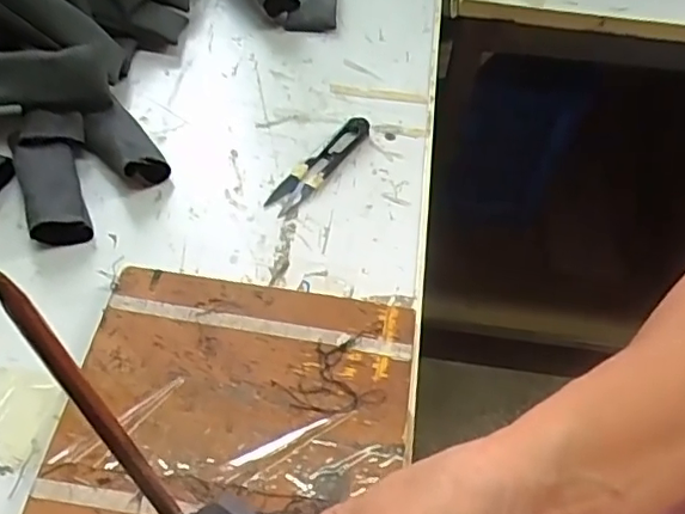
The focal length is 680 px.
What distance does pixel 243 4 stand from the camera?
1.947 ft

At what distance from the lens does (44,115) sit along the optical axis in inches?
18.06

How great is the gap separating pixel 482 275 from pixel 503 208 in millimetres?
189

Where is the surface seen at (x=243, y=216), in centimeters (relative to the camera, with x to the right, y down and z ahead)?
(-6.6, -2.7, 45.2)

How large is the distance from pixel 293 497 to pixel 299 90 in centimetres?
31.4

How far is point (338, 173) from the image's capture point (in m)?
0.473

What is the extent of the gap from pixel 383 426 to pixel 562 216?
84.2cm

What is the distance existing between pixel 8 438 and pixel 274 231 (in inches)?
7.63

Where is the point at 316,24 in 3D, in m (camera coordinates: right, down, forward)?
(-0.022, -0.195, 0.569)

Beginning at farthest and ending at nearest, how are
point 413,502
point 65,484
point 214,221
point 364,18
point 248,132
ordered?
point 364,18, point 248,132, point 214,221, point 65,484, point 413,502

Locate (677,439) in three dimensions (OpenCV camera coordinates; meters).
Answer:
(0.120, 0.065, 0.243)

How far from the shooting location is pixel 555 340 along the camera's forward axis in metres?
1.101

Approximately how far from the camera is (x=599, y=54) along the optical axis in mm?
648

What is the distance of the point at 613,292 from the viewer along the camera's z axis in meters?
1.208

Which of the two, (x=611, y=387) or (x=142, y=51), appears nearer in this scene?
(x=611, y=387)

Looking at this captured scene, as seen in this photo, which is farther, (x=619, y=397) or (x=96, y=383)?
(x=96, y=383)

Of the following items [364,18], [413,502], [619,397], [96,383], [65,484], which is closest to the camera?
[413,502]

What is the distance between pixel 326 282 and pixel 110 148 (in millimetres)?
176

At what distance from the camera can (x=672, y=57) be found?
0.638m

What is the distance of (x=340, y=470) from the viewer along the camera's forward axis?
0.342 metres

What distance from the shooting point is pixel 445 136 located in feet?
3.405

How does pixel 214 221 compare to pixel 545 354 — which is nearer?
pixel 214 221

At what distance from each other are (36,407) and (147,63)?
0.290 m
